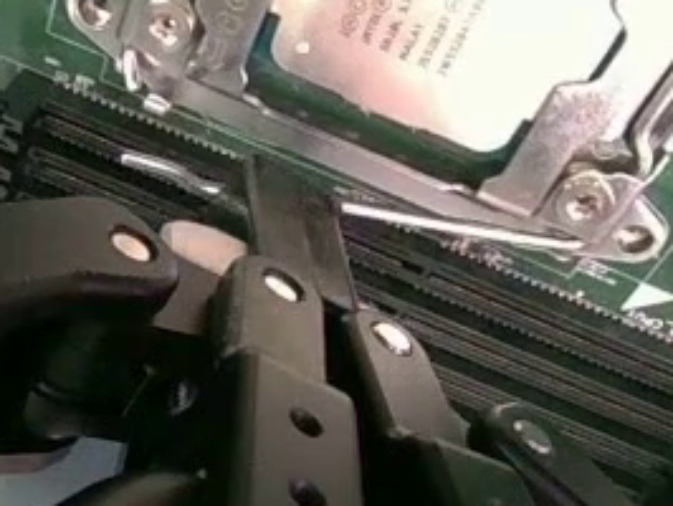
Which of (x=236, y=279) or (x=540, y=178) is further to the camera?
(x=540, y=178)

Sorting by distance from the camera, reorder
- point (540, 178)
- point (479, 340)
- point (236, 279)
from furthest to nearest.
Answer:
point (479, 340) > point (540, 178) > point (236, 279)

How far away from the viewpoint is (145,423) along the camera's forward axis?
11.2 centimetres

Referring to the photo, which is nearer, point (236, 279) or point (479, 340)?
point (236, 279)

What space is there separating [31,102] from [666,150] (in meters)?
0.099

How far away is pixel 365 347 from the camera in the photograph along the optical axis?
122 millimetres

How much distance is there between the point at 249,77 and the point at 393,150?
0.026 meters

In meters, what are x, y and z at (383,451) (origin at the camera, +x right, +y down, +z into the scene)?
(0.005, 0.021, 0.108)

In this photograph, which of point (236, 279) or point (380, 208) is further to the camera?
point (380, 208)

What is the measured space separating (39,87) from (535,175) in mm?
81

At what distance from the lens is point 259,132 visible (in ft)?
0.547

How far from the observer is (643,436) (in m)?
0.191

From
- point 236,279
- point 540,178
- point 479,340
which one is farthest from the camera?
point 479,340

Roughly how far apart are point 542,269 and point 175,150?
0.066 metres

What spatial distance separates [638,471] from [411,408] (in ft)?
0.317

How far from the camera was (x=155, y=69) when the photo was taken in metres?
0.160

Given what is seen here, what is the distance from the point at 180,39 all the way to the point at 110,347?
0.063 m

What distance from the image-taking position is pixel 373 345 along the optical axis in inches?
4.85

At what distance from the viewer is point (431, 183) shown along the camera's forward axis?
166mm

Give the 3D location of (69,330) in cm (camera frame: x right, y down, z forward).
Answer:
(-2.8, 0.8, 10.3)

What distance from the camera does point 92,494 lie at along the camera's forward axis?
82 millimetres

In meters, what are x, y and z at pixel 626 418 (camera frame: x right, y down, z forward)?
(0.052, 0.030, 0.190)

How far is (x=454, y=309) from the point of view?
0.182 m
